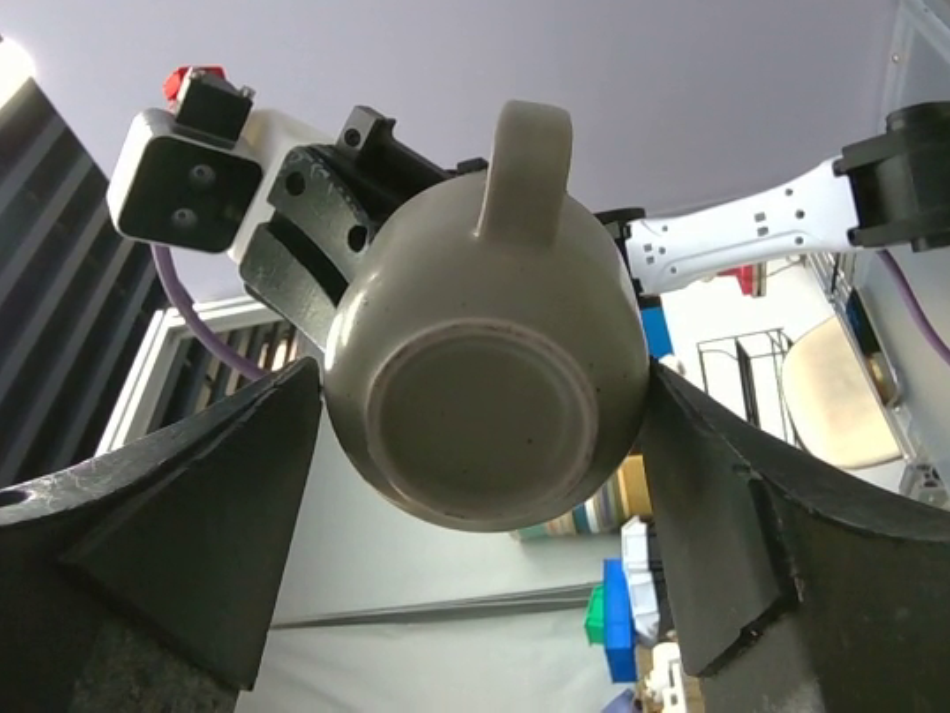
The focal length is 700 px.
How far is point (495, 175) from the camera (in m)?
0.12
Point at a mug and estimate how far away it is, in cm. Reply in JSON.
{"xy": [484, 367], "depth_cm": 11.5}
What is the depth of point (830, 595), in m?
0.06
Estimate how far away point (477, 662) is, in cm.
228.0
